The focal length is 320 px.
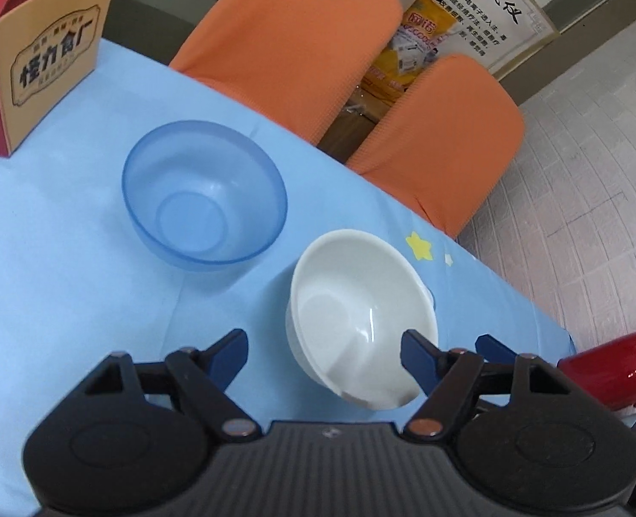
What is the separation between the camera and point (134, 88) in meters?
0.210

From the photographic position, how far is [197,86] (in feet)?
0.821

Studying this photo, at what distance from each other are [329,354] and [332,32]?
601 millimetres

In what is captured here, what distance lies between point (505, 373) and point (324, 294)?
153 millimetres

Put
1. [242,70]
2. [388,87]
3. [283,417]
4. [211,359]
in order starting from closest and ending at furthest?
[211,359] < [283,417] < [242,70] < [388,87]

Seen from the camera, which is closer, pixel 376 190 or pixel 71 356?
pixel 71 356

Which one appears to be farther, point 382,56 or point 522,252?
point 382,56

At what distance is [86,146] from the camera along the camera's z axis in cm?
17.1

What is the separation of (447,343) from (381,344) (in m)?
0.100

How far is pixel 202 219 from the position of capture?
20.3 cm

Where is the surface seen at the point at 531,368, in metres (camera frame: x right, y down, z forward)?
(0.066, 0.035, 0.078)

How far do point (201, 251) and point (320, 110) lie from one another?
51.9 centimetres

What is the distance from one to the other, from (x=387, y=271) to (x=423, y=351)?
0.357ft

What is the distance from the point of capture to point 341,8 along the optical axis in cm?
48.7

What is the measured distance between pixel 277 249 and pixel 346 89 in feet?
1.627

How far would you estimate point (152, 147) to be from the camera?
16.3 cm

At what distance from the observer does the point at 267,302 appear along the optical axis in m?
0.205

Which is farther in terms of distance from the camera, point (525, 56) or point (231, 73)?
point (525, 56)

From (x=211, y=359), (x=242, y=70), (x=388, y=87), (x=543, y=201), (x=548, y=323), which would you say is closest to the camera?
(x=211, y=359)

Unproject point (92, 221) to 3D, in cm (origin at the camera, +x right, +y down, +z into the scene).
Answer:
(-13.9, -2.3, 15.8)

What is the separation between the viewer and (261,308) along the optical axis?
0.201 metres

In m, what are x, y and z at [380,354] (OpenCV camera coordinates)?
(0.045, 0.070, 0.220)

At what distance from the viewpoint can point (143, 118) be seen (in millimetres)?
205
